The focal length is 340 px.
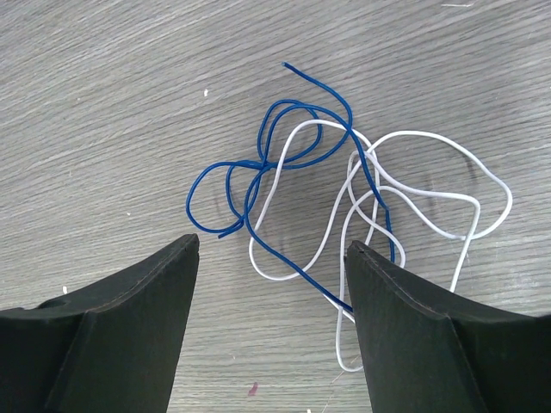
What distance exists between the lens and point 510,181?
151 mm

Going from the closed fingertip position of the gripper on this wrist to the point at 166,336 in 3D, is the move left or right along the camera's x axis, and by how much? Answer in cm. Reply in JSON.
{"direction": "left", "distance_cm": 3.3}

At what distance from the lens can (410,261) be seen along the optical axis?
0.549 ft

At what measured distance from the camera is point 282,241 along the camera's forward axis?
0.186 m

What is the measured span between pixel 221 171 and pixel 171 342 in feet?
0.335

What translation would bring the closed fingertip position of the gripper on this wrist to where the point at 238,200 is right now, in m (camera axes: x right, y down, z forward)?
(-0.019, -0.021, 0.042)

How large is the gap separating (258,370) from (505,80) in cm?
19.7

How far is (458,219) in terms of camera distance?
159mm

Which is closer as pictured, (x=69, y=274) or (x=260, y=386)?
(x=260, y=386)

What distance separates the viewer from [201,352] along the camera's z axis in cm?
21.0

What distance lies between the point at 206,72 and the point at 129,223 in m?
0.105

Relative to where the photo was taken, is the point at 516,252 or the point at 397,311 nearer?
the point at 397,311

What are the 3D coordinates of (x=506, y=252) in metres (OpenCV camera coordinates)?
(0.106, 0.021, 0.154)

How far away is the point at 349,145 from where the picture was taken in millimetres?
170

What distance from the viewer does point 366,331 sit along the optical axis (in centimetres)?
11.6

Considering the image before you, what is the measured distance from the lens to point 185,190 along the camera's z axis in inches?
7.91

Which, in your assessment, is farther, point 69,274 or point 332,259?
point 69,274

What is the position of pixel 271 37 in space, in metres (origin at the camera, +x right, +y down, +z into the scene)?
(-0.003, -0.089, 0.176)

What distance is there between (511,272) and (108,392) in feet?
0.549

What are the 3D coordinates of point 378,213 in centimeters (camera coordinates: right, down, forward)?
(5.1, 0.4, 17.0)

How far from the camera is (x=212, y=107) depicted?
0.190 meters

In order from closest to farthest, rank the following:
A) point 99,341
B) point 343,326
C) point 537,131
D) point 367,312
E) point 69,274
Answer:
point 99,341
point 367,312
point 537,131
point 343,326
point 69,274

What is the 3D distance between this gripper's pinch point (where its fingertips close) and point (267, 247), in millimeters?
39

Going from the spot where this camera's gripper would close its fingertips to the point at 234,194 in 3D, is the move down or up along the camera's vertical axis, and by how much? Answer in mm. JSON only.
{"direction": "up", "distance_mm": 25}

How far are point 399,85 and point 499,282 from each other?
10.4cm

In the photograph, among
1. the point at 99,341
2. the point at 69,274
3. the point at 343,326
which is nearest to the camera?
the point at 99,341

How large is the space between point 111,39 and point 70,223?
0.407 feet
